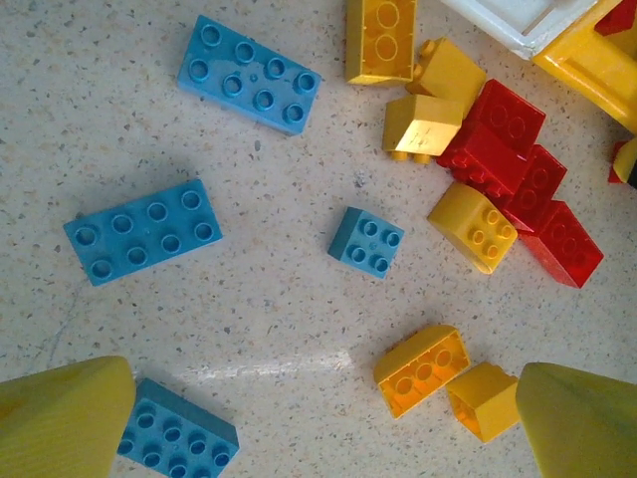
The remaining forward travel before the fingers are even with the blue bricks seen at (144, 242) is nine centimetres.
To be in line with the blue bricks seen at (144, 242), the fingertips should slide eight centimetres left.
